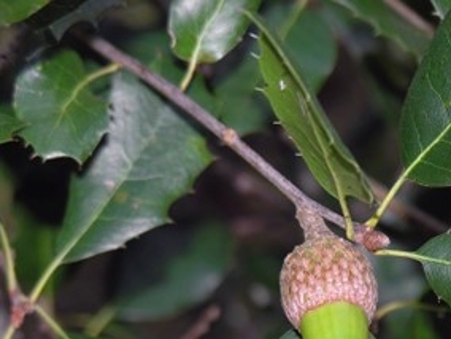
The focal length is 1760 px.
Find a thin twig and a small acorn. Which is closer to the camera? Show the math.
Thin twig: at (210, 126), depth ≈ 29.5 cm
Small acorn: at (331, 304), depth ≈ 26.6 cm
Depths: 26.6 < 29.5
Closer to the camera: small acorn
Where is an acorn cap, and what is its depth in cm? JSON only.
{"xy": [326, 277], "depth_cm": 26.7}
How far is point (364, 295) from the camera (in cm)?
27.0
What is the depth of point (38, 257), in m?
0.360
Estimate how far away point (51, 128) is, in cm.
30.1
